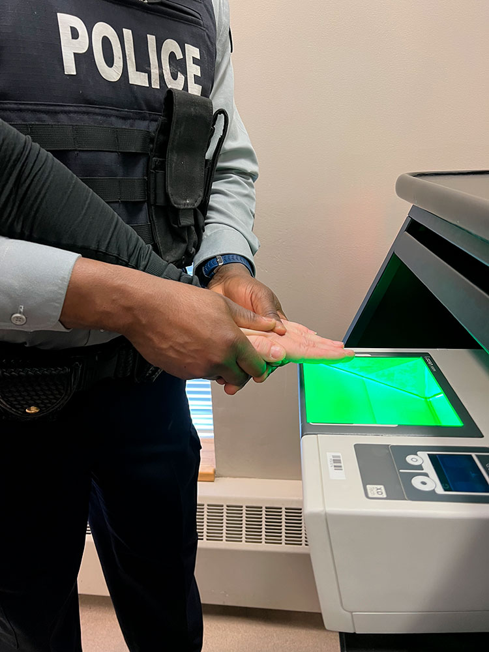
The depth of the shirt cuff @ column 223, row 244 is 1090 mm.
The depth of the wristwatch is 1081 mm.
The image puts the green glowing scanner platen at a depth of 1013 mm.
The range from the camera to the point at column 306, row 242 is 1369 mm.
From the lens, the point at column 197, row 36 is about 1015 mm away.
The distance from the camera to the point at column 458, row 470 comes out to 859 mm.
The camera depth at the point at column 267, row 258 is 1389 mm.
